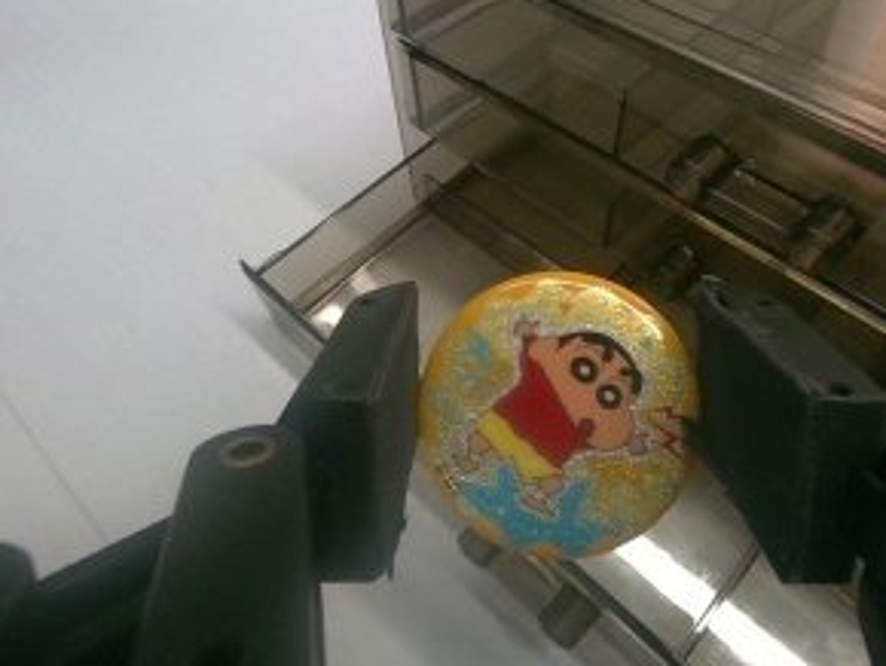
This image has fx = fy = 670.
sensor-to-round cartoon badge distance: 8 centimetres.
the round cartoon badge grip opening: 4 centimetres.
